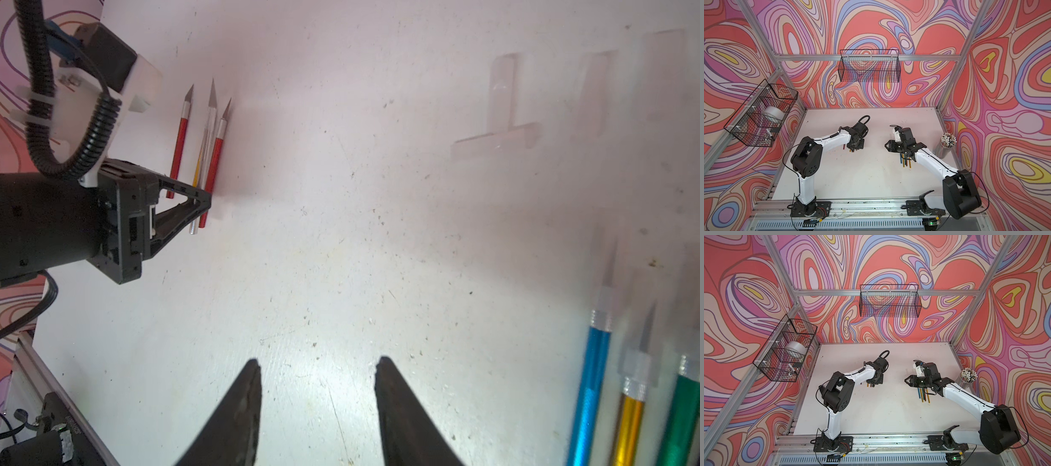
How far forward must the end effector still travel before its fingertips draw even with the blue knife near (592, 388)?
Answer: About 29 mm
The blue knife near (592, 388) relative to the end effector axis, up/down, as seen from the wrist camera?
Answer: 50 mm down
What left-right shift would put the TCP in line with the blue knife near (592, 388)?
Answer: 136 mm right
